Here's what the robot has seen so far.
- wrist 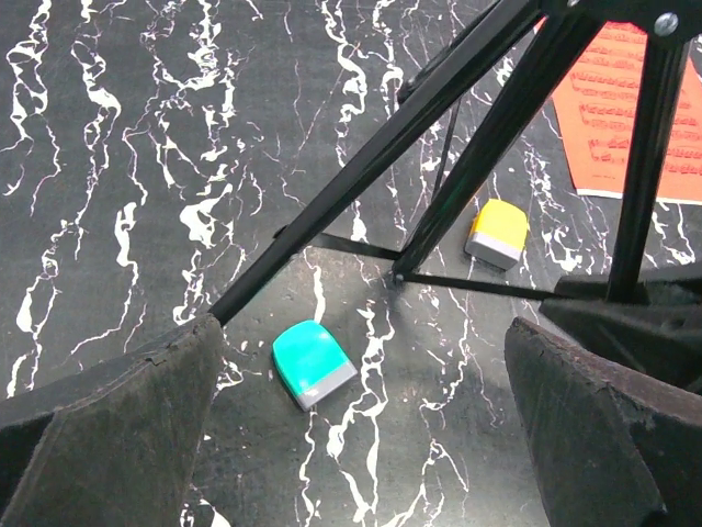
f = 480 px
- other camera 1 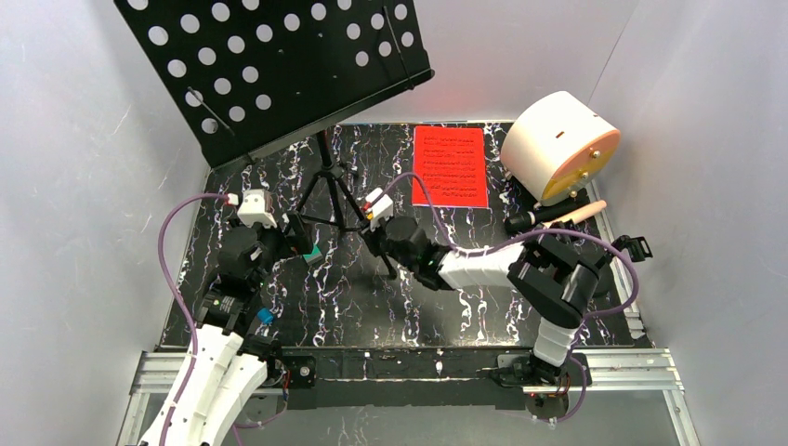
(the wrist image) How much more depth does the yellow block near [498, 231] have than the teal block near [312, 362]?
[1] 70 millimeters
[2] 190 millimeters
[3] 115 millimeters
[1] 70 millimeters
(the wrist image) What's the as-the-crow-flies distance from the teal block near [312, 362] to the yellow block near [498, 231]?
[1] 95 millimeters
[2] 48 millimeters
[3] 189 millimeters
[3] 189 millimeters
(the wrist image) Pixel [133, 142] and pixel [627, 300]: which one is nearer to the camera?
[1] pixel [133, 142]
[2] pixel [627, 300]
[2] pixel [627, 300]
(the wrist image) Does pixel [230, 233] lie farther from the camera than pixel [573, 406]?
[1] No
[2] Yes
[2] Yes
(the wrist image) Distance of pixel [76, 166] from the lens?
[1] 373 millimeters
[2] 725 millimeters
[1] 373 millimeters
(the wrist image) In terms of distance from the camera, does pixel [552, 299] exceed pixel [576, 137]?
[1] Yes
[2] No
[2] No
